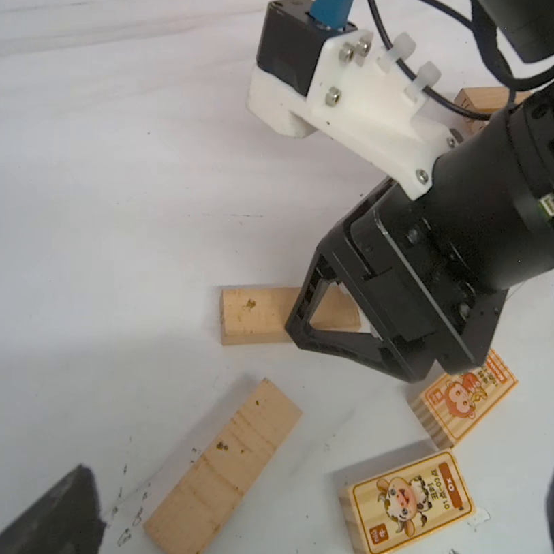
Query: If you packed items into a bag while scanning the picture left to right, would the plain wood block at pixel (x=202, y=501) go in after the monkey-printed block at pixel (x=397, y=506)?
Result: no
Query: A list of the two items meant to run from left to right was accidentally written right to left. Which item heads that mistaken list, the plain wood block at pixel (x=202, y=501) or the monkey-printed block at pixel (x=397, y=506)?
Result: the monkey-printed block
